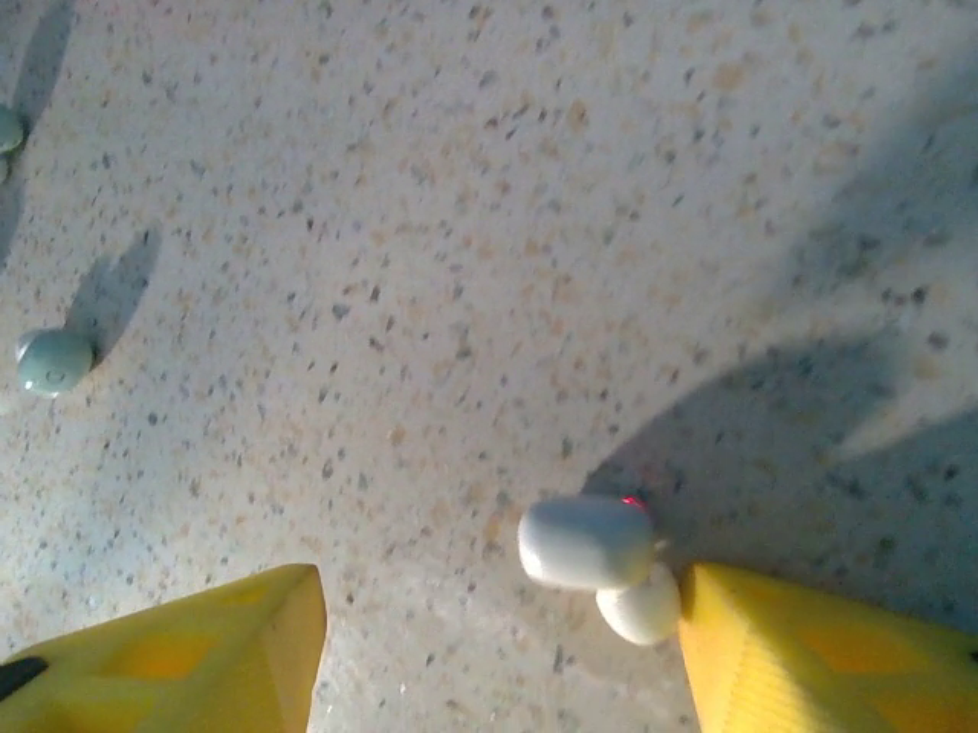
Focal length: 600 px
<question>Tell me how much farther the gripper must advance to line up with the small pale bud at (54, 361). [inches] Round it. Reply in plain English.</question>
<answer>Ignoring sideways offset, the small pale bud at (54, 361) is ahead of the fingertips along the tool axis by 3 inches.</answer>
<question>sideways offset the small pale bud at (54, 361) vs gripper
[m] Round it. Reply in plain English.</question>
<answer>The lateral move that lines the hand up with the small pale bud at (54, 361) is 0.12 metres left.</answer>
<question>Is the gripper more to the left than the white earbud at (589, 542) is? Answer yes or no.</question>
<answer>yes</answer>
